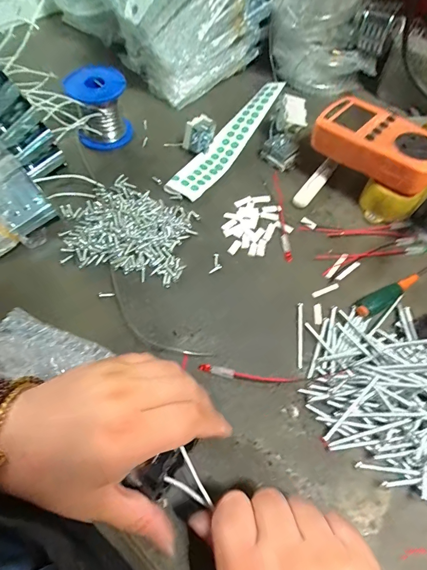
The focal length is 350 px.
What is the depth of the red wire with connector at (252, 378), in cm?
28.5
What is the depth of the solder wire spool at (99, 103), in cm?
39.4
